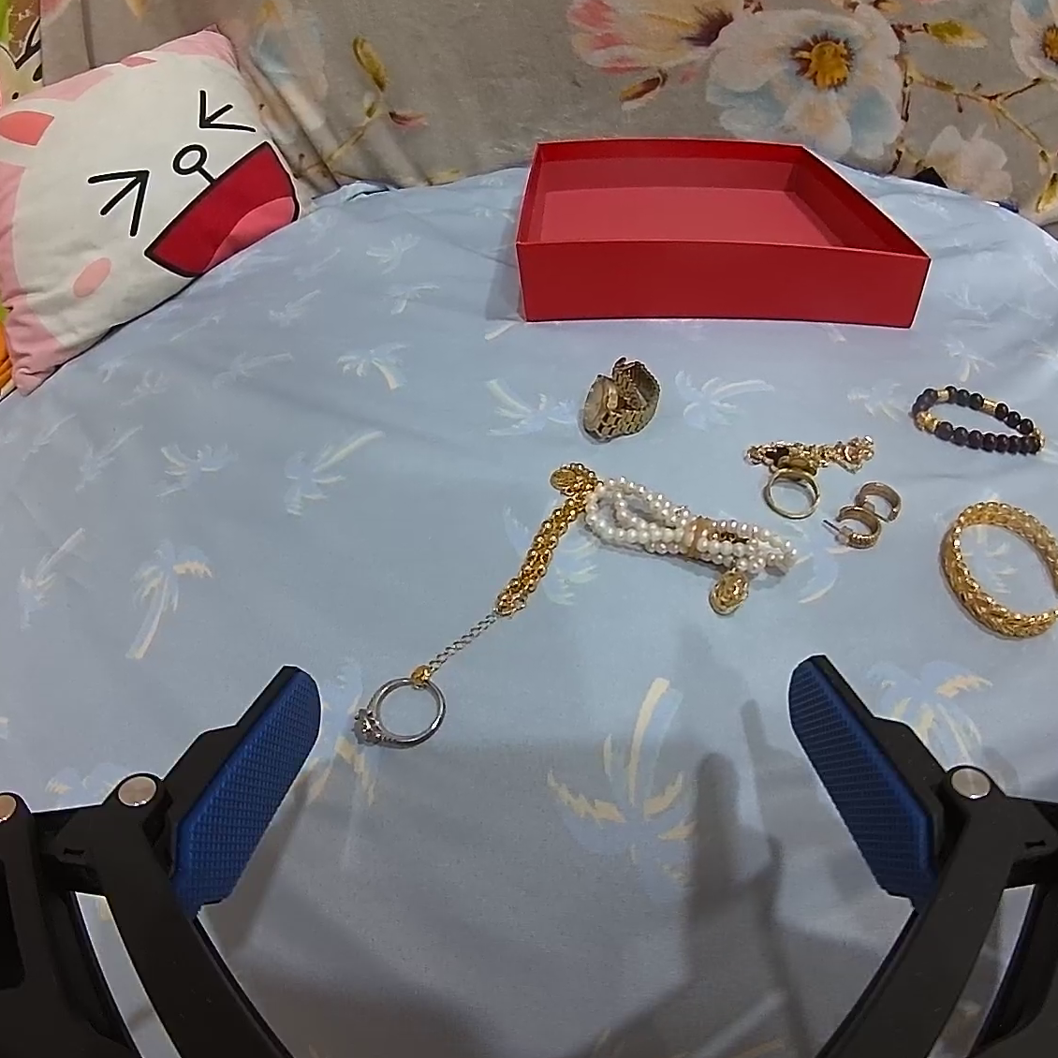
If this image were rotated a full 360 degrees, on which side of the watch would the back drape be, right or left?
left
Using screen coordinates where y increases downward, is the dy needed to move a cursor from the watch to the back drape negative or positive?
negative
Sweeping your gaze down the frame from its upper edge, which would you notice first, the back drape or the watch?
the back drape
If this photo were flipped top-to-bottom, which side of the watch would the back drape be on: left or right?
left
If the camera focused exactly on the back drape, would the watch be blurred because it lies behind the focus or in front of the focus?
in front of the focus
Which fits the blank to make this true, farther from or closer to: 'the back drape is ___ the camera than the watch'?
farther from
